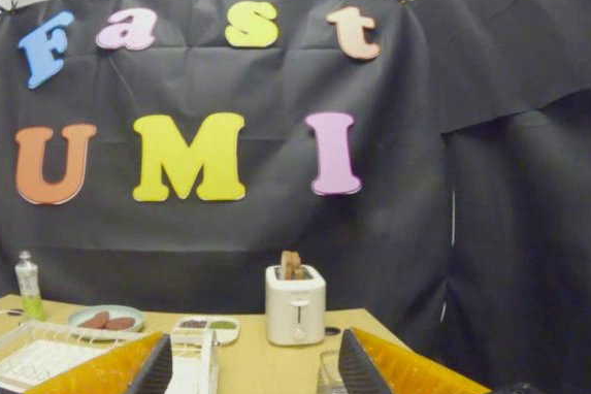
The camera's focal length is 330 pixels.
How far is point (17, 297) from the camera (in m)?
0.87
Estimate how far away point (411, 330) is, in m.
1.00
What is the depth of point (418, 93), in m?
1.03
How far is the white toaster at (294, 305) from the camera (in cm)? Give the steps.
True span ≈ 12.3 cm
Edge pixels: (266, 305), (325, 305)
Span in pixels = 325 - 266 = 59 px
Distance = focal length * true span / span in pixels = 330 * 12.3 / 59 = 68.8 cm
